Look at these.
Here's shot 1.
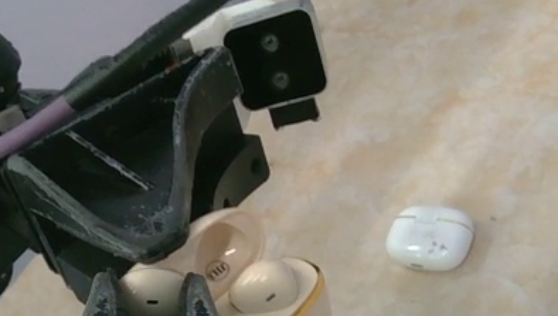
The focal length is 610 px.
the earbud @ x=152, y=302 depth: 11.7 centimetres
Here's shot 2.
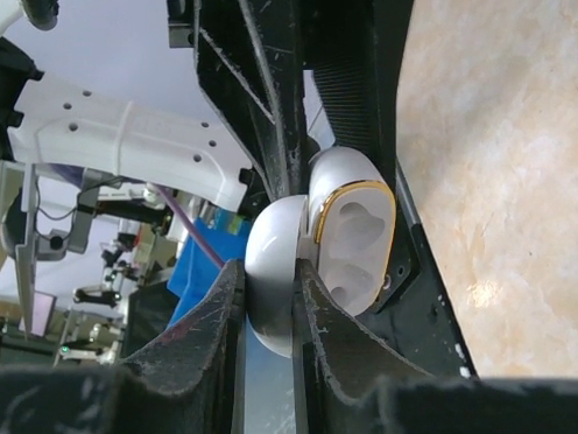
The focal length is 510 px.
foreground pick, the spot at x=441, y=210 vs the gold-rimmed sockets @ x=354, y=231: The gold-rimmed sockets @ x=354, y=231
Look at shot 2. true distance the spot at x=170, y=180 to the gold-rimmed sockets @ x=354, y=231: 33.0 centimetres
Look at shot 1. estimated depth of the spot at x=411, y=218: 43.5 centimetres
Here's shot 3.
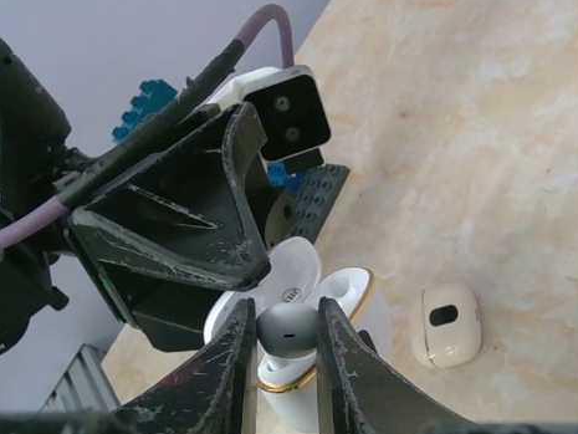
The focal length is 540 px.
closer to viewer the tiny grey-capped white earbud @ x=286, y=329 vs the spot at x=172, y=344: The tiny grey-capped white earbud @ x=286, y=329
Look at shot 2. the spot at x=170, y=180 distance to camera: 43.8 centimetres
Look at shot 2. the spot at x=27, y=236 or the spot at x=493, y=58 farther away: The spot at x=27, y=236
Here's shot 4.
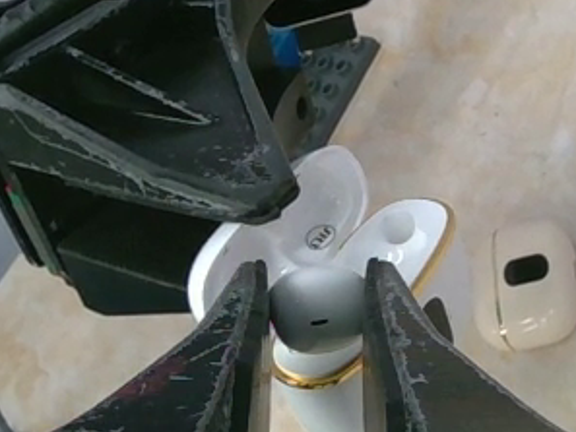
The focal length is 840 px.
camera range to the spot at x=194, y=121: 19.2 centimetres
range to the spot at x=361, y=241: 17.5 centimetres
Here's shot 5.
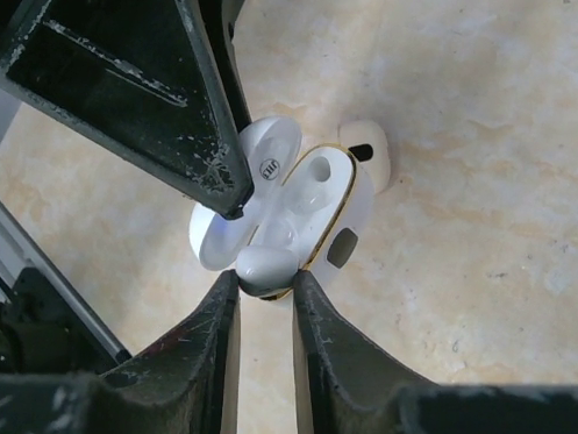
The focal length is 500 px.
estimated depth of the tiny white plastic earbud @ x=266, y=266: 14.6 centimetres
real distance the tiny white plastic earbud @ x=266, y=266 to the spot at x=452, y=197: 21.9 centimetres
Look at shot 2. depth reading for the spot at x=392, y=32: 14.6 centimetres
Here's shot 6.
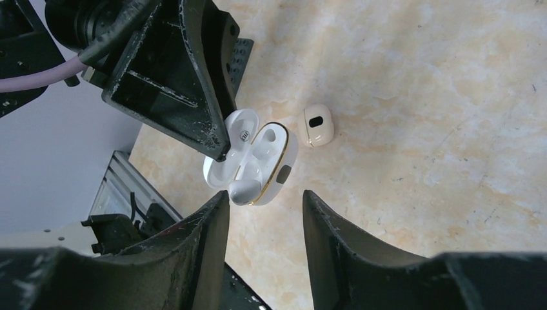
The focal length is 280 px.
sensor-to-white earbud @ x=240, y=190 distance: 16.0 centimetres
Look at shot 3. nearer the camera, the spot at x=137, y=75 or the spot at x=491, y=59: The spot at x=491, y=59
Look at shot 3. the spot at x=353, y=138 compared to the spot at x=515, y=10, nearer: The spot at x=515, y=10
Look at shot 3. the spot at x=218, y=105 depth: 26.1 centimetres
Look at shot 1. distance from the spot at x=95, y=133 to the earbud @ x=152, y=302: 11.3 centimetres
